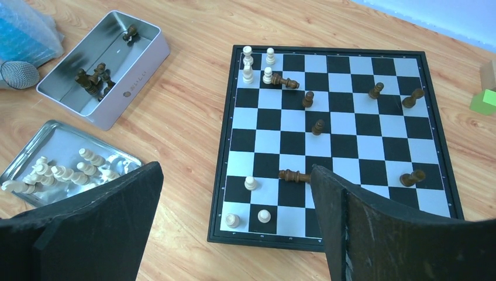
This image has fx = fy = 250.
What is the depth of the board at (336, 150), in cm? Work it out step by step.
True size ≈ 31.6 cm
Edge pixels: (219, 146), (448, 154)
Apparent size = √((448 − 219)² + (154 − 146)²) = 229 px
Distance = focal length × true size ÷ apparent size = 250 × 31.6 ÷ 229 = 34.5 cm
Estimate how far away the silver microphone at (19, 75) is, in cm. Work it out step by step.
True size ≈ 4.6 cm
Edge pixels: (19, 61), (19, 89)
Apparent size = 89 − 61 = 28 px
Distance = focal length × true size ÷ apparent size = 250 × 4.6 ÷ 28 = 41.1 cm
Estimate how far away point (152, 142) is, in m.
0.393
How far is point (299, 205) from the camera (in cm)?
32.5
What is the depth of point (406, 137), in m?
0.353
